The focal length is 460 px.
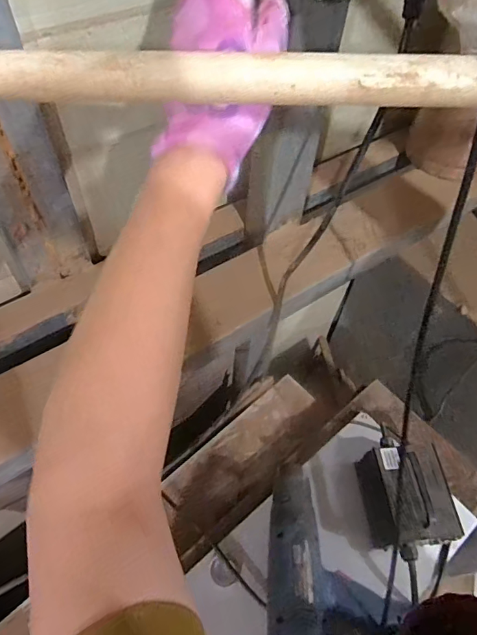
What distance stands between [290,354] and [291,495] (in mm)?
528

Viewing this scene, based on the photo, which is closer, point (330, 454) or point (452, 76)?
point (452, 76)

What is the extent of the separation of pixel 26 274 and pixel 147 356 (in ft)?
0.88

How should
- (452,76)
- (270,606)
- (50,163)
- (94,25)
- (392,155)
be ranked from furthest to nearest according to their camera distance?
(392,155), (270,606), (50,163), (94,25), (452,76)

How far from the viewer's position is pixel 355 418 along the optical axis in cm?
76.9

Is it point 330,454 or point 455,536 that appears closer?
point 455,536

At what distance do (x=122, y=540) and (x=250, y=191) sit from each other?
1.214 feet

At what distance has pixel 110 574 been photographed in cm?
21.6

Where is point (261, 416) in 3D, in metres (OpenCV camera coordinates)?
(0.042, 0.178, 0.830)

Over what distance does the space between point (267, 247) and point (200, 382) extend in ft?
1.01

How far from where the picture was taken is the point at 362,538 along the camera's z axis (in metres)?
0.66

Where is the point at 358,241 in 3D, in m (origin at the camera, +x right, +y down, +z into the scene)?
(0.138, -0.087, 0.530)

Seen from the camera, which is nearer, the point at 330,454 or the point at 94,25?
the point at 94,25

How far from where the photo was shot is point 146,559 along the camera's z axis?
23.1 cm

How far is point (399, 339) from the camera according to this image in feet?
3.00

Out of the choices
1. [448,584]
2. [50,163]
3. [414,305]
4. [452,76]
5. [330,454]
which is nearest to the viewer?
[452,76]

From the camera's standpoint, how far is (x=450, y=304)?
79.3 centimetres

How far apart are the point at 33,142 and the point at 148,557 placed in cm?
31.7

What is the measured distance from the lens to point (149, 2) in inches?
13.95

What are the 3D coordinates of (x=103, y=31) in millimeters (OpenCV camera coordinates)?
(-103, -219, 353)

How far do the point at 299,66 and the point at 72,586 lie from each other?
0.815 feet

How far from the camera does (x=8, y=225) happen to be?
0.41 meters

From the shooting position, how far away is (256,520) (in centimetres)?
66.5
